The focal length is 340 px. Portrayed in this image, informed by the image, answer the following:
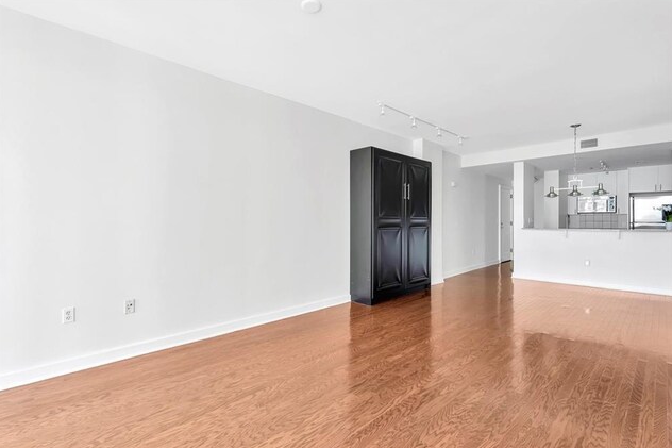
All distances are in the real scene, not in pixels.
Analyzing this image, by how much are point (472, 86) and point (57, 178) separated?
3801 millimetres

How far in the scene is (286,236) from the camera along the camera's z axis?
399 cm

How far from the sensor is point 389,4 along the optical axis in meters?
2.25

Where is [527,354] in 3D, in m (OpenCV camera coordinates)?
(1.61, 1.10, 2.87)

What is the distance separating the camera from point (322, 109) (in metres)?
4.34

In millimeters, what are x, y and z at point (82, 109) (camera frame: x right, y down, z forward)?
(-1950, -883, 2623)

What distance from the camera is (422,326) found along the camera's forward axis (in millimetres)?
3672

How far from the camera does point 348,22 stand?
96.3 inches

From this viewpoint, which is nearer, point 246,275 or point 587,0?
point 587,0

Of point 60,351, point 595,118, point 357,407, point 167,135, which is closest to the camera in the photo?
point 357,407

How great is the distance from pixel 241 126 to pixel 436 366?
2.92 m

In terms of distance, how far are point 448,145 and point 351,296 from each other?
337 cm

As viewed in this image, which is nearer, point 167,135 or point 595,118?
point 167,135

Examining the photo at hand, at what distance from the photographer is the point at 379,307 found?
4.52m

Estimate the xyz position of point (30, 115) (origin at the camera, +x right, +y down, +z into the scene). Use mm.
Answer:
(-2153, -764, 2402)

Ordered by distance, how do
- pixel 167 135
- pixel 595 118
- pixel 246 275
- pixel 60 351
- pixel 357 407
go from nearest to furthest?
pixel 357 407 < pixel 60 351 < pixel 167 135 < pixel 246 275 < pixel 595 118

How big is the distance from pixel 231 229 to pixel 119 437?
2.00 metres

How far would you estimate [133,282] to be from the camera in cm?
287

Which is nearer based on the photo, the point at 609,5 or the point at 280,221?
the point at 609,5

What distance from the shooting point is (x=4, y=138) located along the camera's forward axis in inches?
90.7

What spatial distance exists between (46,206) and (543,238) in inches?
284

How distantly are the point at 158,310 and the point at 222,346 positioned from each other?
2.12 ft

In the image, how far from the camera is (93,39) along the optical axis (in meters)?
2.68
